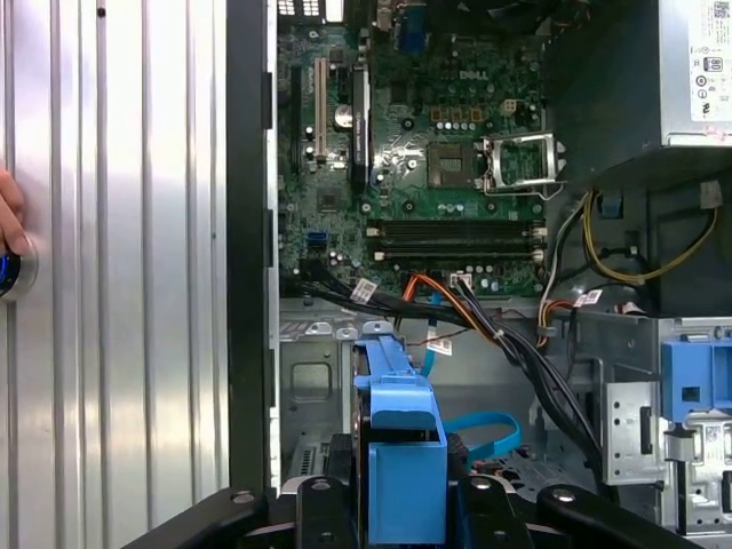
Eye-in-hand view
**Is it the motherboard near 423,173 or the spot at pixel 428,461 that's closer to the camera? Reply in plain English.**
Of the motherboard near 423,173 and the spot at pixel 428,461, nearest the camera position is the spot at pixel 428,461.

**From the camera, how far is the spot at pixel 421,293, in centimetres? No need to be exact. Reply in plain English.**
The spot at pixel 421,293 lies at roughly 38 centimetres from the camera.

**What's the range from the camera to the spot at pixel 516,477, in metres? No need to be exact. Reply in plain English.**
In camera coordinates, the spot at pixel 516,477 has a depth of 0.37 metres.

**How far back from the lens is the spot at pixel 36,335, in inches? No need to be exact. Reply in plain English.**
Relative to the camera, the spot at pixel 36,335 sits at a depth of 16 inches.

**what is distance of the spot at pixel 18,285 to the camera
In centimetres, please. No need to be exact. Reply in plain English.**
From the viewpoint of this photo, the spot at pixel 18,285 is 39 centimetres away.

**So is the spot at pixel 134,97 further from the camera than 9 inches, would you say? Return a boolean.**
True

